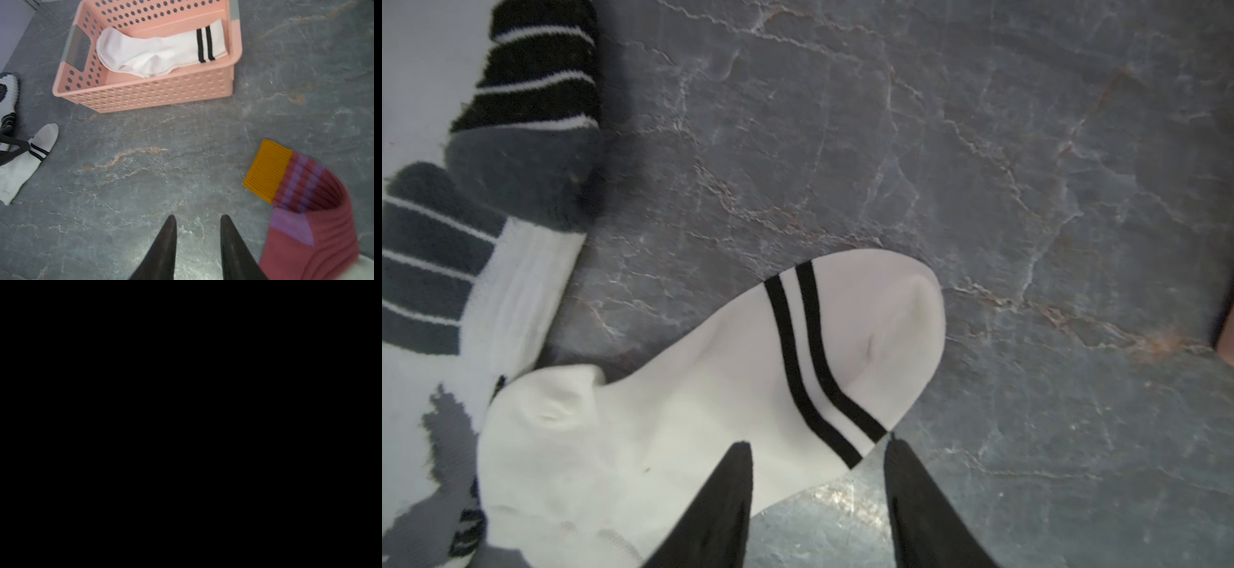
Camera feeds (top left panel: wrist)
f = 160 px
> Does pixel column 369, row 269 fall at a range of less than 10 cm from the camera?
No.
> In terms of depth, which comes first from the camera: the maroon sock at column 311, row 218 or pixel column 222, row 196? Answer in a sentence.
Checking the maroon sock at column 311, row 218 against pixel column 222, row 196, the one with less depth is the maroon sock at column 311, row 218.
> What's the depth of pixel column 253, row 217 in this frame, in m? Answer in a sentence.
In camera coordinates, pixel column 253, row 217 has a depth of 0.21 m.
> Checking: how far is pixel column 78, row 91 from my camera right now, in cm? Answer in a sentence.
Relative to the camera, pixel column 78, row 91 sits at a depth of 25 cm.
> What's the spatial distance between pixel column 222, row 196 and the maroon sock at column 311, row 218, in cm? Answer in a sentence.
The segment joining pixel column 222, row 196 and the maroon sock at column 311, row 218 has a length of 10 cm.
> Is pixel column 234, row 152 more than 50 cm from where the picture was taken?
No.
